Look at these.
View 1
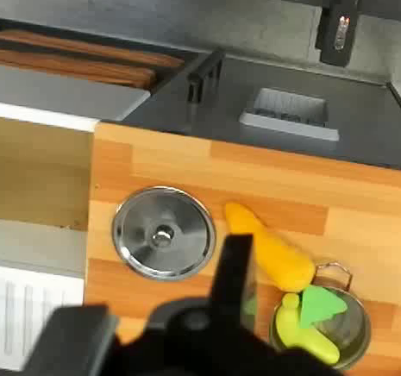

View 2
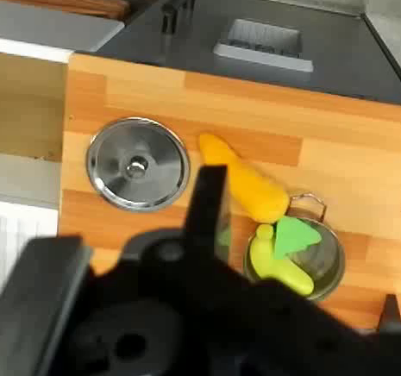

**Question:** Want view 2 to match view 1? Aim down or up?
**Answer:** Up.

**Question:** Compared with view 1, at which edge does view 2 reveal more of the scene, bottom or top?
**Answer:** Bottom.

